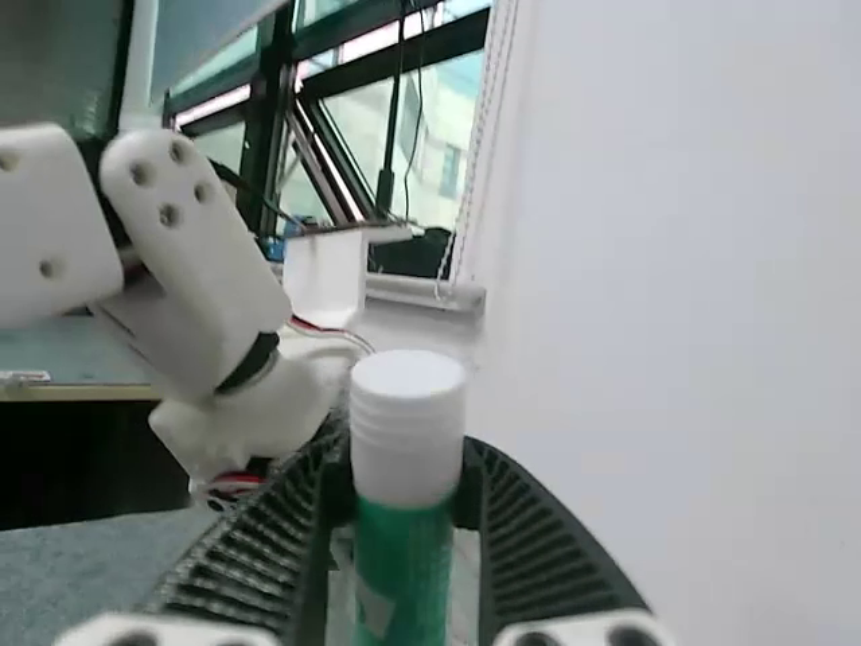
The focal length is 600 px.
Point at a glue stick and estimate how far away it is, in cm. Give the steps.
Location: (408, 393)
Edges: (358, 497), (451, 497)
Apparent span = 451 − 358 = 93 px
Real span ≈ 1.7 cm
Depth = focal length × real span / apparent span = 600 × 1.7 / 93 = 11.0 cm
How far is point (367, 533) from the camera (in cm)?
11.5
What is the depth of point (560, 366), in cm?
58.8
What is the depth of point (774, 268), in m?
0.462
